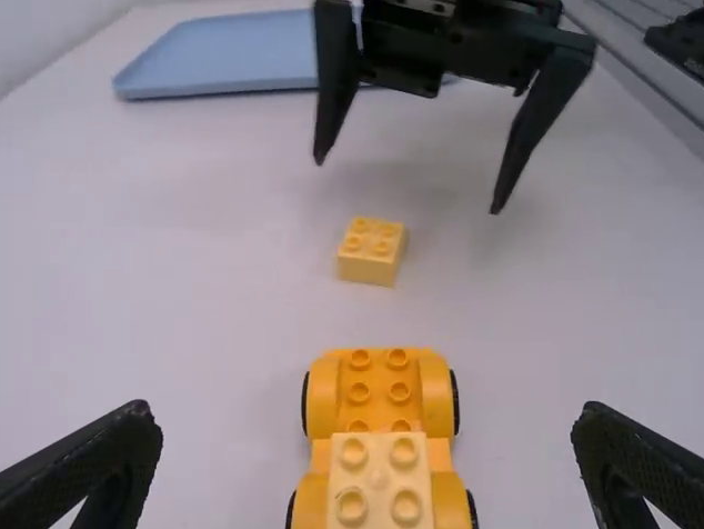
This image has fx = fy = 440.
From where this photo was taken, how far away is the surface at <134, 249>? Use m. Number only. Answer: 0.283
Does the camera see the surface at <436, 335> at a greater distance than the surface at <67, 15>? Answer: No.
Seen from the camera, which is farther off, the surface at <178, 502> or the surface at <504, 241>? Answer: surface at <504, 241>
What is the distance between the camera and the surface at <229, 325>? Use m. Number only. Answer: 0.232
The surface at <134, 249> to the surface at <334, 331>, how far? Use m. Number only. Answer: 0.151
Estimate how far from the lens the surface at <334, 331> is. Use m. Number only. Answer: 0.224
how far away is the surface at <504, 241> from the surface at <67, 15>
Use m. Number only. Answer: 0.702
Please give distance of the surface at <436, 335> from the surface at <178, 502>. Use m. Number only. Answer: 0.134
